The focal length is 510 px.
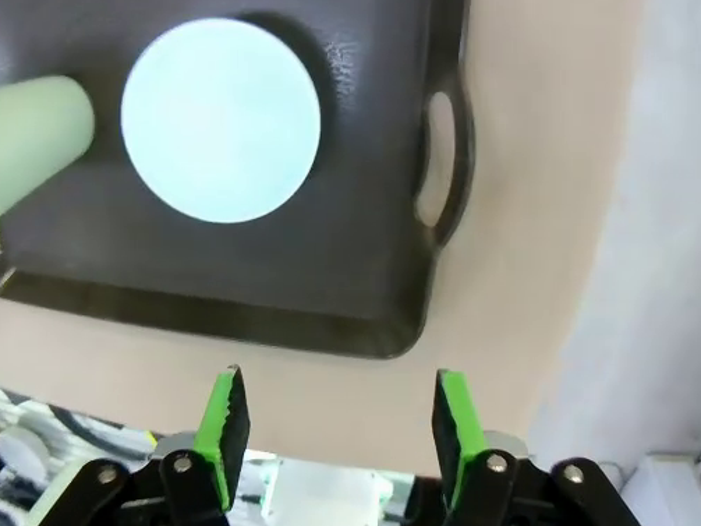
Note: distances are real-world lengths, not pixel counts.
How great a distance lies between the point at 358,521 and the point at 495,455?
0.551m

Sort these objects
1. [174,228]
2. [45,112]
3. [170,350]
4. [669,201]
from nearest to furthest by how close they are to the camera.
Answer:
1. [45,112]
2. [174,228]
3. [170,350]
4. [669,201]

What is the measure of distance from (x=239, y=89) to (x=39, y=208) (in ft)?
0.741

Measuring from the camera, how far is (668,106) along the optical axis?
1.084 metres

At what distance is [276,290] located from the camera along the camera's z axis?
37.0cm

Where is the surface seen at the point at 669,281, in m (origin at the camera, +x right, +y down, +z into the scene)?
(0.956, 0.055, 1.309)

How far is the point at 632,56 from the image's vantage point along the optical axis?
0.270 metres

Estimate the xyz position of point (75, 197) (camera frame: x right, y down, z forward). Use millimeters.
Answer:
(-212, -51, 351)

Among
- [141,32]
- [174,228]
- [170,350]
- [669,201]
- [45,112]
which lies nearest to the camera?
[45,112]

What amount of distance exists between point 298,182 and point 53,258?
0.253m

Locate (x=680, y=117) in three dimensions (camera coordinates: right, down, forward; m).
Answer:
(0.868, -0.376, 1.092)

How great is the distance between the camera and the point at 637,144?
1.145 metres

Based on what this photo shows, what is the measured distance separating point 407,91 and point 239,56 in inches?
4.16

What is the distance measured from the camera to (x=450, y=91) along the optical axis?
0.895 ft

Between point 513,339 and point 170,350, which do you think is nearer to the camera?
point 513,339

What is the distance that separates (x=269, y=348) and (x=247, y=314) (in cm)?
4.3

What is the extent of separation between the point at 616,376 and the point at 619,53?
1.490m

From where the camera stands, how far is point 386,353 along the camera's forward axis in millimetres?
358

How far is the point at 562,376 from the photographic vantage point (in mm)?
1505

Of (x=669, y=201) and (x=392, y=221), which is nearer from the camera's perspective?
(x=392, y=221)

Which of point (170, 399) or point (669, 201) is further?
point (669, 201)

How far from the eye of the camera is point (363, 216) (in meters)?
0.337

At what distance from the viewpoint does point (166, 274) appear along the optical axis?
0.374 m
